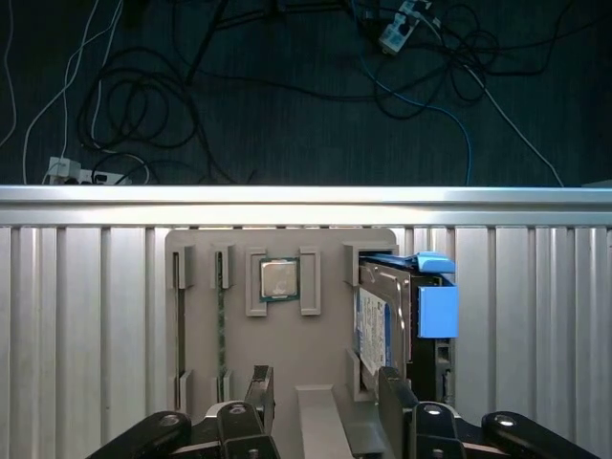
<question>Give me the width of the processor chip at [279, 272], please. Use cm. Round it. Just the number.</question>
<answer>3</answer>
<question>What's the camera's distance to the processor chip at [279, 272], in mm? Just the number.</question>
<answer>332</answer>
